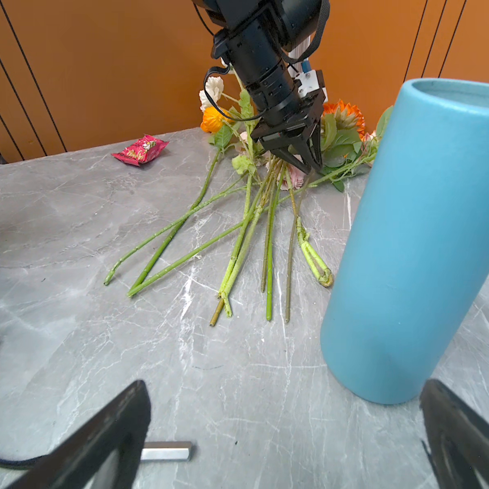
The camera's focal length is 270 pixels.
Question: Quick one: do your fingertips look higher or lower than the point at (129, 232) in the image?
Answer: lower

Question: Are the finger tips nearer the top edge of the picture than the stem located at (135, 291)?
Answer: no

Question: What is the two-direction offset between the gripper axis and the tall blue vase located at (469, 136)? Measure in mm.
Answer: 78 mm right and 71 mm up

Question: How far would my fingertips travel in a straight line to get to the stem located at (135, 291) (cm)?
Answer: 25.9 cm

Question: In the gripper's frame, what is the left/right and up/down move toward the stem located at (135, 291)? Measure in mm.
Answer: 158 mm left and 96 mm down

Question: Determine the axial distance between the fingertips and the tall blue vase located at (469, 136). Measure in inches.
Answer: 2.2 in

